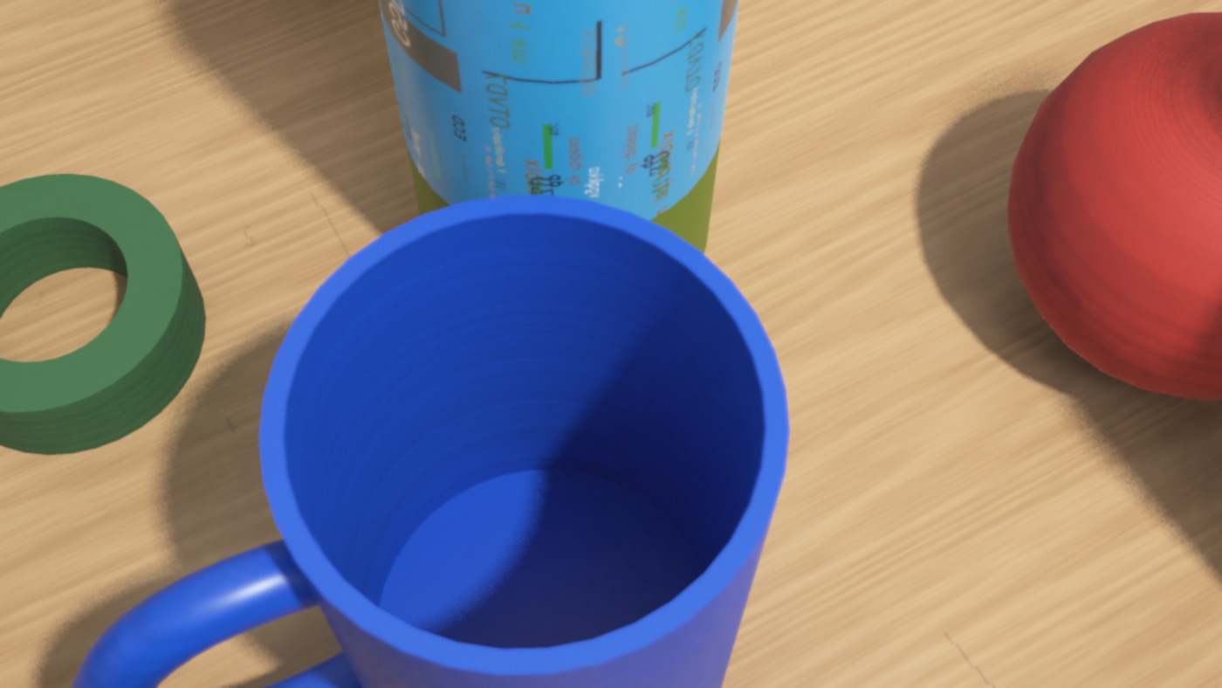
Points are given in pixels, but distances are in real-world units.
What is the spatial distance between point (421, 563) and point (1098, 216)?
0.442 ft

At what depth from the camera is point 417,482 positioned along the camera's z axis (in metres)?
0.253

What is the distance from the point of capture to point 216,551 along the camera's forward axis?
26.9 cm

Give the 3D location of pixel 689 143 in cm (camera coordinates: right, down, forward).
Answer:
(1.4, -3.4, 24.6)

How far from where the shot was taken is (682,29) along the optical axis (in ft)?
0.707

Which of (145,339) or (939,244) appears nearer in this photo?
(145,339)

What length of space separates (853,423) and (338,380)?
0.118 m

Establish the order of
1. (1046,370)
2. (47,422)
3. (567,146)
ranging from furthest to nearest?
1. (1046,370)
2. (47,422)
3. (567,146)

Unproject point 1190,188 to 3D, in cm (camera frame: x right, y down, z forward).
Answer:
(9.5, -2.6, 23.7)

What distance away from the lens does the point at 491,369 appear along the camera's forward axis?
235 mm

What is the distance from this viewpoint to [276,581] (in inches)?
7.22

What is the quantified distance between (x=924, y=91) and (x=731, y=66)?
0.143ft

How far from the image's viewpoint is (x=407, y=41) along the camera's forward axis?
0.736 ft

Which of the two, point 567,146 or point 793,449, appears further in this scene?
point 793,449

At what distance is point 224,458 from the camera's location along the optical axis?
278 millimetres

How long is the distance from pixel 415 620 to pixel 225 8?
156 millimetres

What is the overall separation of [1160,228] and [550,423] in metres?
0.109

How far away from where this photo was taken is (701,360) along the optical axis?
208mm

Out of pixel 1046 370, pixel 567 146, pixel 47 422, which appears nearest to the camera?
pixel 567 146

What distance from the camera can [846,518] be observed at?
27.4 centimetres

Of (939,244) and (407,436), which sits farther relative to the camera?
(939,244)

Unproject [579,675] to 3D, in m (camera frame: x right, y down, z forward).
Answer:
(-0.004, 0.039, 0.169)

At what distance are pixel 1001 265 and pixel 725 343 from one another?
0.125 meters
